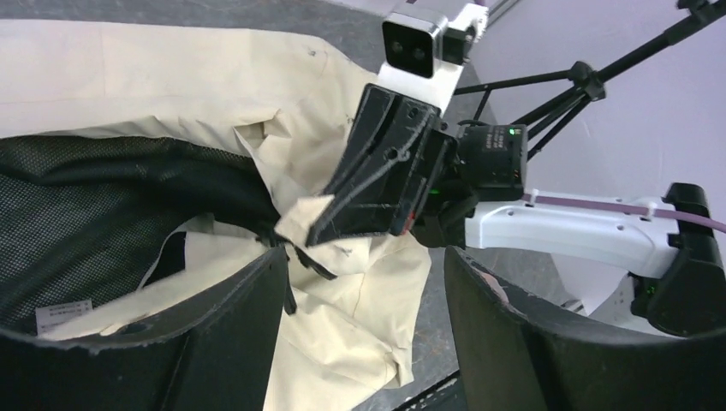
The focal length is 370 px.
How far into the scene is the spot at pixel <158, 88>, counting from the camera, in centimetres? 41.8 centimetres
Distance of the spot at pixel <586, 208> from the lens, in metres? 0.346 metres
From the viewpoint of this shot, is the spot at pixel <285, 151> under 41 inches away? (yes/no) yes
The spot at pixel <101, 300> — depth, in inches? 14.1 inches
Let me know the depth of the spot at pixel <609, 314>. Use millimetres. 434 millimetres
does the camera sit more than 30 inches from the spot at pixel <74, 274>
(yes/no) no
